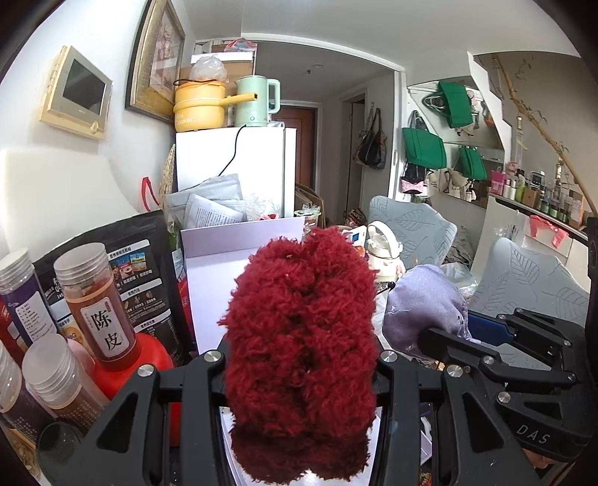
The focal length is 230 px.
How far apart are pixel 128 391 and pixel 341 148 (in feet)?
10.930

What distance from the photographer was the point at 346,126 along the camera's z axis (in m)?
2.810

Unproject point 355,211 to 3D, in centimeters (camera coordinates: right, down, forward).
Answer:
(71.6, -50.7, 273.3)

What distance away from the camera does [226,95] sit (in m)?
0.815

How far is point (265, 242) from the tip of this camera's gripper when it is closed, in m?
0.303

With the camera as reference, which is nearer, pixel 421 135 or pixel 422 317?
pixel 422 317

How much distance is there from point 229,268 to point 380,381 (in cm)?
34.5

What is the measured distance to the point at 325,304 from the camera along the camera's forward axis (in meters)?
0.062

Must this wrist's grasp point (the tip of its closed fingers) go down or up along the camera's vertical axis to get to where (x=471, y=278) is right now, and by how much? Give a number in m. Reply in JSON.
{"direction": "down", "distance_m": 0.170}

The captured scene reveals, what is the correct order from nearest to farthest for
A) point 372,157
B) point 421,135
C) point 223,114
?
point 223,114 < point 421,135 < point 372,157

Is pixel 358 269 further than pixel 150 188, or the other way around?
pixel 150 188

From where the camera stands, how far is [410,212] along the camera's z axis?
0.787m

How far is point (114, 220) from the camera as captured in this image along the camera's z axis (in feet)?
1.272

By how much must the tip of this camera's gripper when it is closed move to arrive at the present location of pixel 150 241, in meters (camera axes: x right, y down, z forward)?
(-0.193, -0.050, 0.128)

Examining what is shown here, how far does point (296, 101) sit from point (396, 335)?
13.027 feet

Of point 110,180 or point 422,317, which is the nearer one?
point 422,317

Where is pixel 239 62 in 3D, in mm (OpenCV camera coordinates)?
(-285, -934, 811)

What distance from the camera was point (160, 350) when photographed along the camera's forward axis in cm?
20.4

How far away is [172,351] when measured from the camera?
28.8 cm

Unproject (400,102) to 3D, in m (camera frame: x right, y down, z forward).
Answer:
(0.887, -1.301, 1.522)

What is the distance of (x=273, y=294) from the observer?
0.065 m

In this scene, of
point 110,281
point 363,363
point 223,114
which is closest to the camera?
point 363,363

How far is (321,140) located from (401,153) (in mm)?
2078

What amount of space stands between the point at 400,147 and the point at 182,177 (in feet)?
5.620

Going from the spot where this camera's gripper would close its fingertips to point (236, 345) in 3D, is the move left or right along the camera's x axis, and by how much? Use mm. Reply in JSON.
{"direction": "left", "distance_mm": 18}

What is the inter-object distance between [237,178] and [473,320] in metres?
0.504

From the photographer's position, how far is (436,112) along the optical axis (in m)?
1.626
